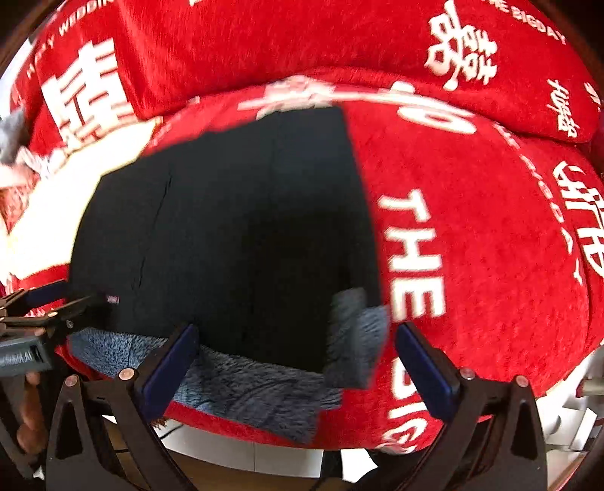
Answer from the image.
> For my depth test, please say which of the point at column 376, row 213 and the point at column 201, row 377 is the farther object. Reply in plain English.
In this photo, of the point at column 376, row 213 and the point at column 201, row 377, the more distant one is the point at column 376, row 213.
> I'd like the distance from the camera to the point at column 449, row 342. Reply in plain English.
From where the picture was taken, the point at column 449, row 342 is about 13.1 cm away.
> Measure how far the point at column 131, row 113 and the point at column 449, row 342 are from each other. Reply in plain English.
The straight-line distance between the point at column 131, row 113 and the point at column 449, row 342 is 68.1 cm.
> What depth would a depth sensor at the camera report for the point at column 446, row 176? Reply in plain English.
The point at column 446, row 176 is at a depth of 18.4 cm.
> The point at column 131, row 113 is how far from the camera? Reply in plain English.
From where the picture was taken, the point at column 131, row 113 is about 36.5 cm away.
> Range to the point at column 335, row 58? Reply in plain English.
The point at column 335, row 58 sits 28.4 cm from the camera.
